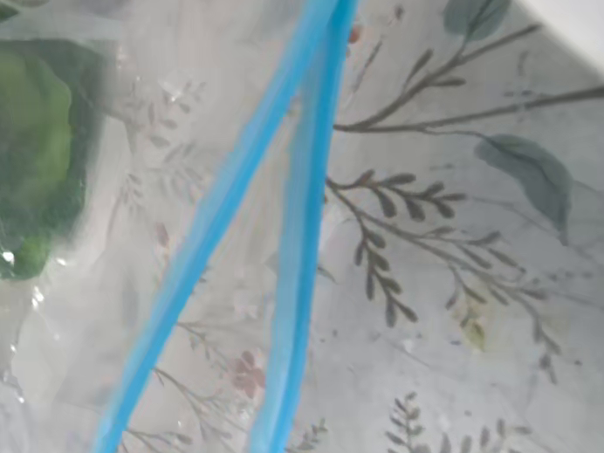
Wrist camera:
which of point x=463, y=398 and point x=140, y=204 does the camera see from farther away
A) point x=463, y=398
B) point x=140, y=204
B) point x=140, y=204
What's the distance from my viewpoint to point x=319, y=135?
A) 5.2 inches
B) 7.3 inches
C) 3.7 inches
B) 7.3 inches
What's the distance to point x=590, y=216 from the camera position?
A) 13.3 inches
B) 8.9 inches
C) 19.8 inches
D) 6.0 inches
D) 6.0 inches
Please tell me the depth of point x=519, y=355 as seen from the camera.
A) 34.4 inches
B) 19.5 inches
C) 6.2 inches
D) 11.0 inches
C) 6.2 inches
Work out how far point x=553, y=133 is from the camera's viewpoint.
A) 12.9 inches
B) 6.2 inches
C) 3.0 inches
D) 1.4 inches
B) 6.2 inches
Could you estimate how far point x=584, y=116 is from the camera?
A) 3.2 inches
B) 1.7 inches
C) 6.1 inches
C) 6.1 inches
